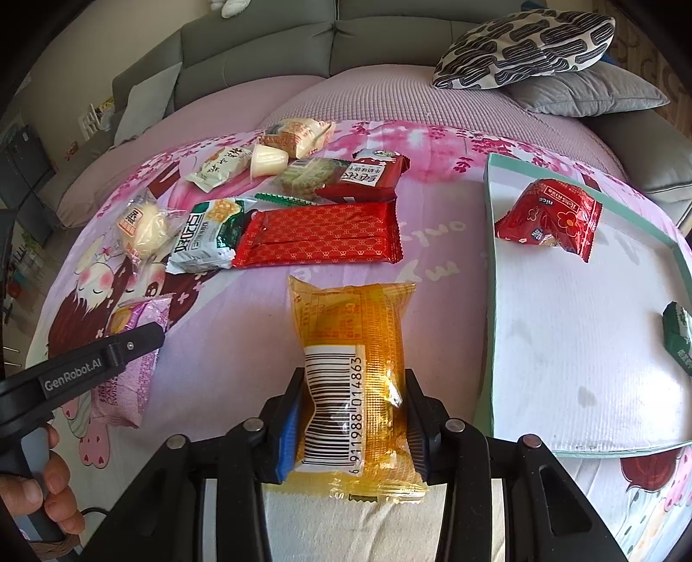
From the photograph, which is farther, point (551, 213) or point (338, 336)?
point (551, 213)

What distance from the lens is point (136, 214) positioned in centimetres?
18.2

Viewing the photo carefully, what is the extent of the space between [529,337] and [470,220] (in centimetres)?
10.3

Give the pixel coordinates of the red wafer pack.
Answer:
(320,234)

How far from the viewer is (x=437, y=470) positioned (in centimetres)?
6.3

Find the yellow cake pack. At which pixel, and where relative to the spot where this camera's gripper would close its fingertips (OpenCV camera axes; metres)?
(353, 381), offset (0.000, -0.009, -0.035)

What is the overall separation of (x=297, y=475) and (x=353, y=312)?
0.070m

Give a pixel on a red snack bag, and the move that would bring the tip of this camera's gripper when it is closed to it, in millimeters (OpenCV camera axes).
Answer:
(554, 221), offset (129, -90, -2)

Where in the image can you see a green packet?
(679,337)

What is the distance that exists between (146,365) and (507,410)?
8.68 inches

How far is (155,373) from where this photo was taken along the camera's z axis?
15.1 centimetres

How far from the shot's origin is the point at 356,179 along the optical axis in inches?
7.44

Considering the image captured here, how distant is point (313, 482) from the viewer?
0.082 metres

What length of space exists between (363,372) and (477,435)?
0.153 ft

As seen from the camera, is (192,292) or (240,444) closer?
(240,444)

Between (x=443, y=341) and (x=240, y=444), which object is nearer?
(x=240, y=444)

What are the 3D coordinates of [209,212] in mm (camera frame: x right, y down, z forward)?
(-119, -77, 191)

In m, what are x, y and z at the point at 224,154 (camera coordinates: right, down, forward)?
(-0.154, -0.184, 0.260)

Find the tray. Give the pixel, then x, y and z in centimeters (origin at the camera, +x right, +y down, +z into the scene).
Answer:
[562, 346], at (13.1, 2.5, 12.5)

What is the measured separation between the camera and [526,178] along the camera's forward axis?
19.0cm

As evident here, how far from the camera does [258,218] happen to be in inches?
7.97

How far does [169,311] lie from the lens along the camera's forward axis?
0.579ft
